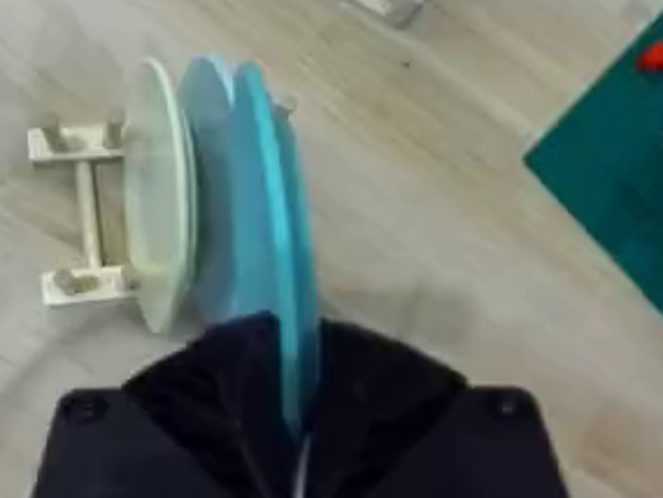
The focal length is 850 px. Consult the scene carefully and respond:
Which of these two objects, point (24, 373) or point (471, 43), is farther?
point (471, 43)

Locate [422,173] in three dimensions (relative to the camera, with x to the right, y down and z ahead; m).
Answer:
(0.048, -0.040, 0.457)

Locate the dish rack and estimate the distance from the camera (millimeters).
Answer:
(84, 217), 400 millimeters

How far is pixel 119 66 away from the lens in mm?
421

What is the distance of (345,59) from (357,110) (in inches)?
1.09

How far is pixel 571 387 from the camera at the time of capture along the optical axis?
0.469 metres

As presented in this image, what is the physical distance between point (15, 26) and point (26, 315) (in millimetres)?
140

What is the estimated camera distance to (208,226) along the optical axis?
1.099 feet

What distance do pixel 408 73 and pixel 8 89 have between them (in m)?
0.204

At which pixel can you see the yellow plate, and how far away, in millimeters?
[159,182], 351 millimeters

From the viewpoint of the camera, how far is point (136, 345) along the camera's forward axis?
41.3cm

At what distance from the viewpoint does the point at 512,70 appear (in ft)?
1.557

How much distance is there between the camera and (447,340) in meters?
0.453

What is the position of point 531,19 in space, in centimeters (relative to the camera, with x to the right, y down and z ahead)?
(11.0, -12.6, 48.0)

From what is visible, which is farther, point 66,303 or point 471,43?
point 471,43

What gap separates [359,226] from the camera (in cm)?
44.6

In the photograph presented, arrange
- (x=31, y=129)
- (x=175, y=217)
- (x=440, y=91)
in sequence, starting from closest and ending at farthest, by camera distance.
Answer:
1. (x=175, y=217)
2. (x=31, y=129)
3. (x=440, y=91)

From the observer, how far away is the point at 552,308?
0.470 metres

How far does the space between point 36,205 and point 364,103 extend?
175 millimetres
